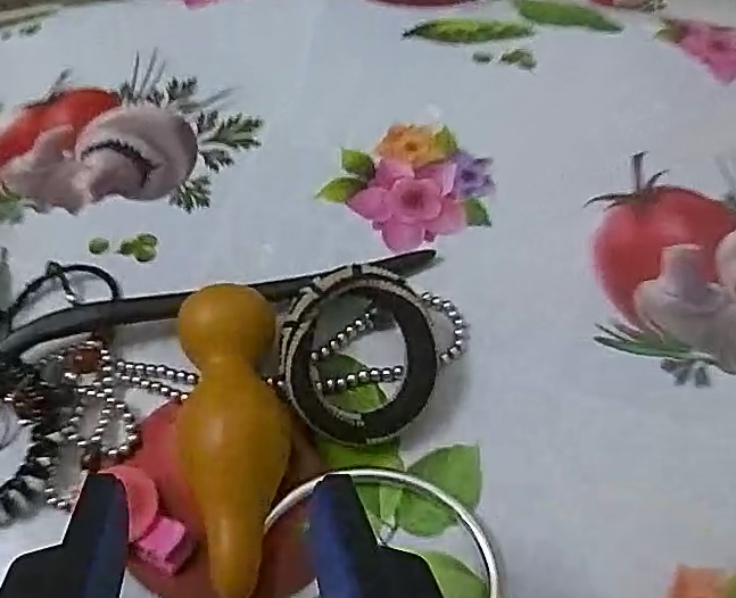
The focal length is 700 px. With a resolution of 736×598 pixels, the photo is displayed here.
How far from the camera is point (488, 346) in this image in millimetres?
204

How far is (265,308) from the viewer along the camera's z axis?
19.2cm

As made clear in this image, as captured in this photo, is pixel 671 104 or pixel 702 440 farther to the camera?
pixel 671 104

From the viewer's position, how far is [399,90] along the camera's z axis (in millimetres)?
260

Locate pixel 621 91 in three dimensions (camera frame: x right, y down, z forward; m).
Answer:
(0.103, -0.080, 0.255)

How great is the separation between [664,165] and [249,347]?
0.535 ft

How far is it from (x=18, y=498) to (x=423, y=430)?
0.117 m

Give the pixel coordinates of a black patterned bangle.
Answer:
(360, 370)

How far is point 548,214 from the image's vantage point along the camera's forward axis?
22.7cm

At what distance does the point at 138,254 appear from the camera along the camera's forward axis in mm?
225

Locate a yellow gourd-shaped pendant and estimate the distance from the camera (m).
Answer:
(234, 432), 0.166 m

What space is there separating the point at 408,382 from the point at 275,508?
0.048 m

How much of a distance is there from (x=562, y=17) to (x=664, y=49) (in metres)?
0.047

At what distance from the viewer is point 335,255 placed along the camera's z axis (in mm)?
222

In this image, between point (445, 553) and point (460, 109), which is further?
point (460, 109)

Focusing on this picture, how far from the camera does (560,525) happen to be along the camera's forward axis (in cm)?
17.4

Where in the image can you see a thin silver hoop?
(479, 534)

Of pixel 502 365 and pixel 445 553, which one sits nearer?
pixel 445 553

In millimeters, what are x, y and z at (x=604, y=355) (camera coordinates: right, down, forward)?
(71, 16, 201)

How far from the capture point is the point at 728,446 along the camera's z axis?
182mm
